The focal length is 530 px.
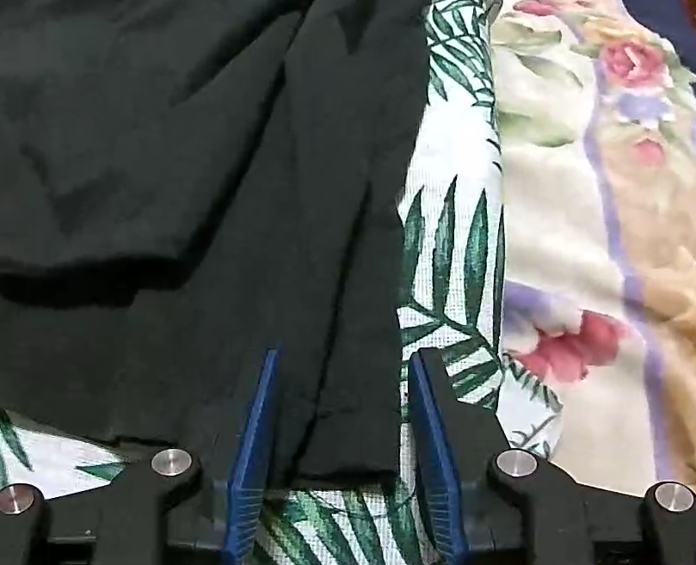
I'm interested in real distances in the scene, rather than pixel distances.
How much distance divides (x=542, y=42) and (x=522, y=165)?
27.7 centimetres

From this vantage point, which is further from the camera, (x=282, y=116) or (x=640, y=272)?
(x=640, y=272)

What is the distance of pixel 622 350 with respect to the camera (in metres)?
0.418

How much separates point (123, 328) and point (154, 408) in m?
0.028

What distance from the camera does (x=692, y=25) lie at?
768mm

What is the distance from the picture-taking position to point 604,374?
1.351 ft

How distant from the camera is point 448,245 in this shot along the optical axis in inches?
5.95

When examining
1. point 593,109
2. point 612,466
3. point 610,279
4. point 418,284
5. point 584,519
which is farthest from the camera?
point 593,109

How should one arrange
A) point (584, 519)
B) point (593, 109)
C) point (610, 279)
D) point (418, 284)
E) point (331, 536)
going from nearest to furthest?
point (584, 519), point (331, 536), point (418, 284), point (610, 279), point (593, 109)

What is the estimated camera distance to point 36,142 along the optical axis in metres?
0.180

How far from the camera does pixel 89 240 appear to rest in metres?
0.149

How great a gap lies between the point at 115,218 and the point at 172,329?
0.132 feet

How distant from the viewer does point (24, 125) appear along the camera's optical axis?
189 mm

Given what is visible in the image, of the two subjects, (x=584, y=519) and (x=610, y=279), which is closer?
(x=584, y=519)

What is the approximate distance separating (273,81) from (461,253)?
0.090m

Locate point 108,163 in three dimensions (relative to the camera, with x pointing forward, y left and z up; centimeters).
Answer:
(16.5, 8.0, 3.8)

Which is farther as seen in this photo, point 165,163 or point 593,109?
point 593,109

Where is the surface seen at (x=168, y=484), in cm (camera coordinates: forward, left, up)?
(7.4, 2.7, -3.1)

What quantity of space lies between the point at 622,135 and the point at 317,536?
0.614 m

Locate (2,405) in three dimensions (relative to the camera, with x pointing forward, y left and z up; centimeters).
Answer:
(13.0, 9.9, -3.8)

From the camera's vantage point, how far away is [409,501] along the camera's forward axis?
0.114 metres

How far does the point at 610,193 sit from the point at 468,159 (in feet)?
1.412

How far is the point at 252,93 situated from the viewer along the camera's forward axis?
17.3 cm
